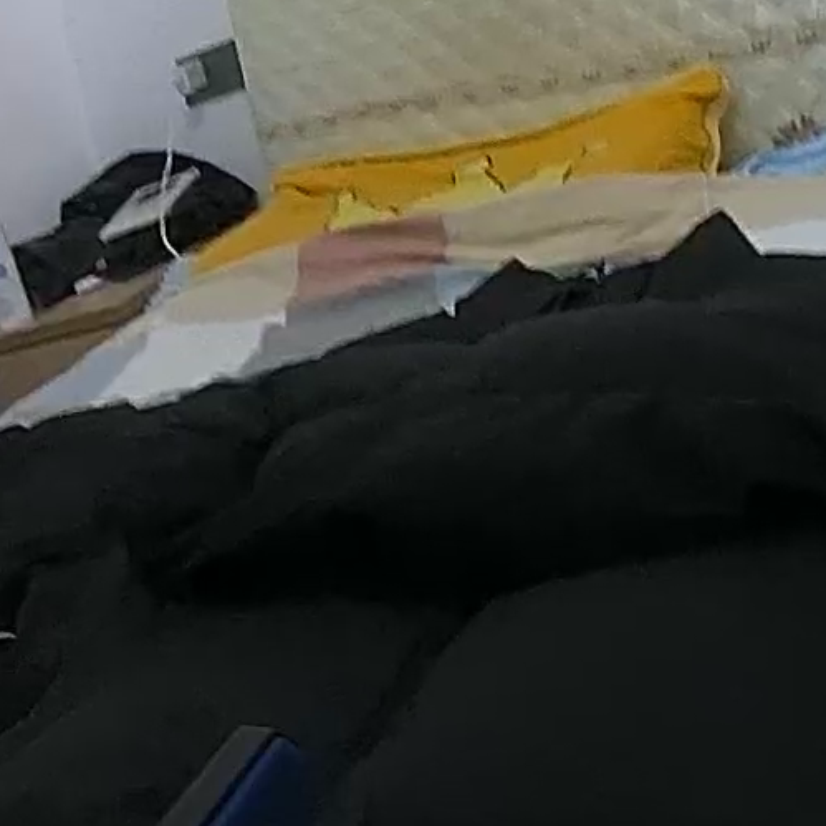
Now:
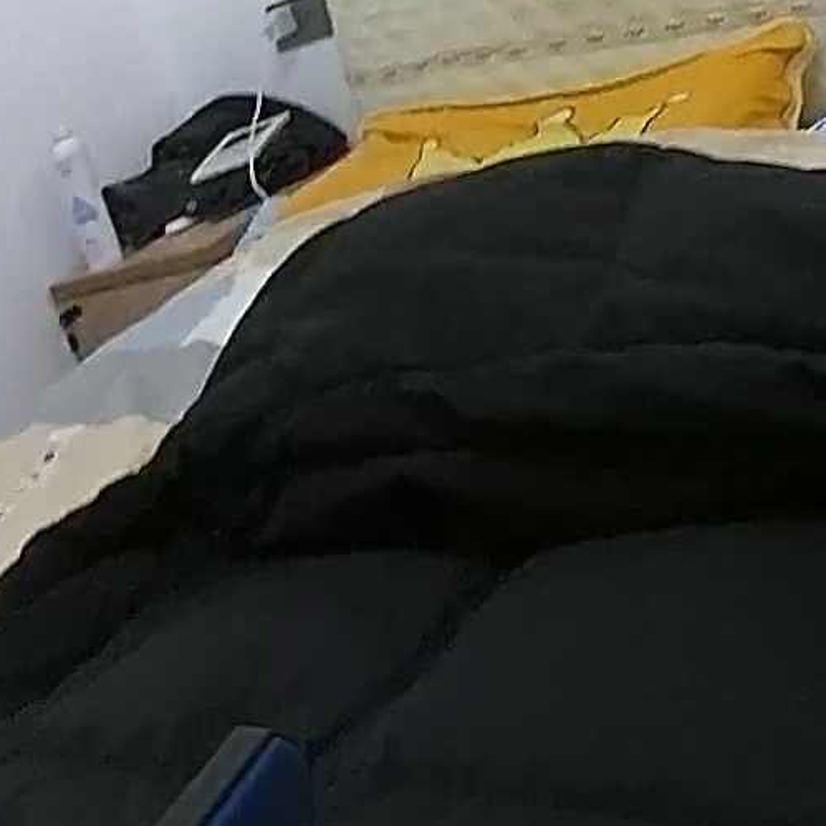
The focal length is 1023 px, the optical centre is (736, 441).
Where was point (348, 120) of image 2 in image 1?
[257, 175]
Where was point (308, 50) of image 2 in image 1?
[217, 105]
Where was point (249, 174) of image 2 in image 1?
[159, 231]
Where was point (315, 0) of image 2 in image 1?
[226, 53]
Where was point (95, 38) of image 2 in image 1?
[5, 92]
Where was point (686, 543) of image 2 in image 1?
[655, 579]
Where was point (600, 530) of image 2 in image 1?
[560, 570]
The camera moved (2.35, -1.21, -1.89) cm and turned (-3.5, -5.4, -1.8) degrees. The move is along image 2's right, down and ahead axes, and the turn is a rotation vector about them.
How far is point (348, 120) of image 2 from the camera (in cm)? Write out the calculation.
In image 1: (257, 175)
Lens distortion: too large to triangulate
Depth by eye ~ 156.3 cm
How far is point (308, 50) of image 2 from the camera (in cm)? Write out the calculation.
In image 1: (217, 105)
Lens distortion: too large to triangulate
Depth by eye ~ 150.2 cm
